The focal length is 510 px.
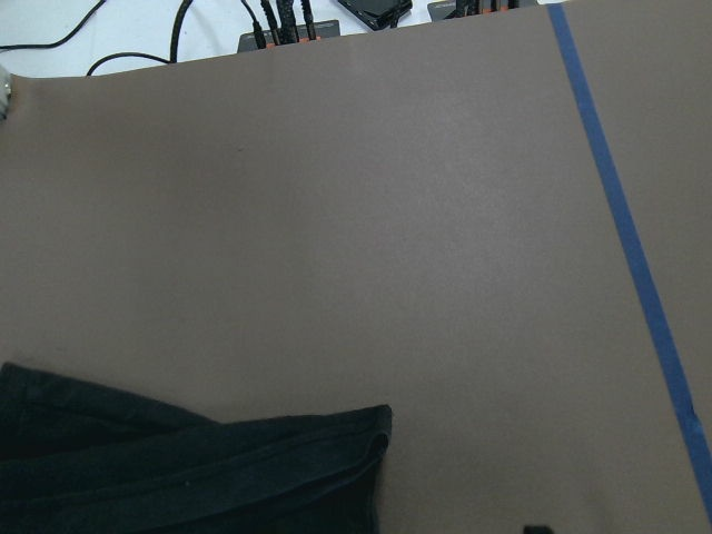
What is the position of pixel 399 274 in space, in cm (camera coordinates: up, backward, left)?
(-0.5, -28.7, -2.4)

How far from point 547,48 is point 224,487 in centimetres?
32.3

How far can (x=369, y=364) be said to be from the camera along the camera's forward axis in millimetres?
270

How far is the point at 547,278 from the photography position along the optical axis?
0.278 meters

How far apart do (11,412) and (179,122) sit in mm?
196

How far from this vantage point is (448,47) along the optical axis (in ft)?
1.123

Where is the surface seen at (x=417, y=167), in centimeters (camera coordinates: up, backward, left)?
(5.9, -31.1, -3.6)

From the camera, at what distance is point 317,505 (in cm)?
24.1

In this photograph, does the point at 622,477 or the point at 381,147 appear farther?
the point at 381,147

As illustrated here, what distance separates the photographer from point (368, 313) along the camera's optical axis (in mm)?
280

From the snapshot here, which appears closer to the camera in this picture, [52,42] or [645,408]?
[645,408]

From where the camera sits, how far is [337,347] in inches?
10.81

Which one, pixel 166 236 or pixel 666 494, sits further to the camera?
pixel 166 236

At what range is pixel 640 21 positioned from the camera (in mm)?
337

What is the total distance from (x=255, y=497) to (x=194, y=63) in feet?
0.921

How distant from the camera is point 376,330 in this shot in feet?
0.905

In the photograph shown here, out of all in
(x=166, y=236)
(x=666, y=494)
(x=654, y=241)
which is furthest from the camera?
(x=166, y=236)

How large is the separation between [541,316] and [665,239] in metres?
0.083

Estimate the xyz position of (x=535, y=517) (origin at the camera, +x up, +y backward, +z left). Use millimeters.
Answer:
(-116, -237, -82)

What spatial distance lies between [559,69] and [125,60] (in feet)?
1.327

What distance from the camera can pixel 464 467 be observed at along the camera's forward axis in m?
0.247

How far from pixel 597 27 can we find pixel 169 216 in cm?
30.2

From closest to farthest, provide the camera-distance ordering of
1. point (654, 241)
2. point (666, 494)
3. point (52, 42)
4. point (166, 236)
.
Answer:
1. point (666, 494)
2. point (654, 241)
3. point (166, 236)
4. point (52, 42)
